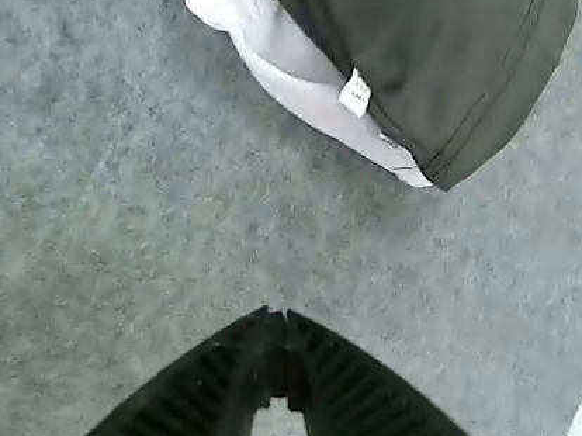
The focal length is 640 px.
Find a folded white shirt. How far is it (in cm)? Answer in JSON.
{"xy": [262, 33], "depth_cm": 22.8}
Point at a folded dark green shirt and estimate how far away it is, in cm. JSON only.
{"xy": [422, 11], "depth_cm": 24.2}
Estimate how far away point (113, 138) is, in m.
0.239
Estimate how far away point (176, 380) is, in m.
0.109
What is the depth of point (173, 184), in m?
0.256
